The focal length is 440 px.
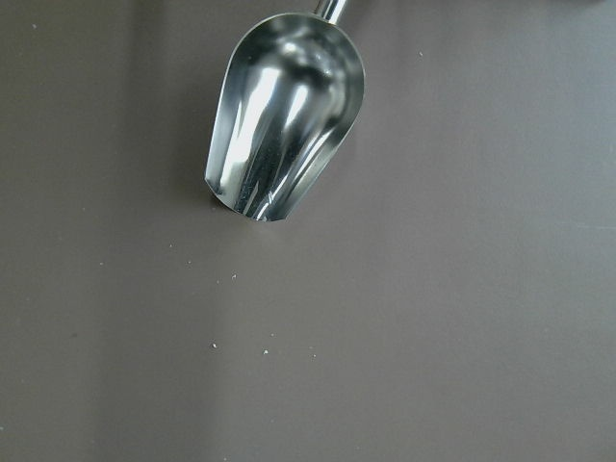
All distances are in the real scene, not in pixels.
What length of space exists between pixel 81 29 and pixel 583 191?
41.2 centimetres

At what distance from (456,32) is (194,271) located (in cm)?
27.8

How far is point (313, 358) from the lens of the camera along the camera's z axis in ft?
1.126

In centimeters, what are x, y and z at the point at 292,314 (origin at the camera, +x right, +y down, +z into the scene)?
(-1.3, 6.5, 34.3)

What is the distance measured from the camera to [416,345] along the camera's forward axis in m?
0.346

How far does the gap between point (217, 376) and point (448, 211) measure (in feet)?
0.721

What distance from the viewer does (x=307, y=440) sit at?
342 millimetres

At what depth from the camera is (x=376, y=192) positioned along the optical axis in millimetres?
347

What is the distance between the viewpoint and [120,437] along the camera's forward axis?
337mm

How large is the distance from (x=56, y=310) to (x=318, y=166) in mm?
225

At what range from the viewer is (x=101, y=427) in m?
0.337

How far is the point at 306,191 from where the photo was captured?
0.321 metres

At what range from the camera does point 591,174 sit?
0.353m

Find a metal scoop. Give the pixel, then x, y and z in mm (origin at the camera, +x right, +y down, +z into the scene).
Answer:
(284,116), at (-18, -81, 320)

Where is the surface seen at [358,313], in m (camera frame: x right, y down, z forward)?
(0.038, 0.065, 0.345)
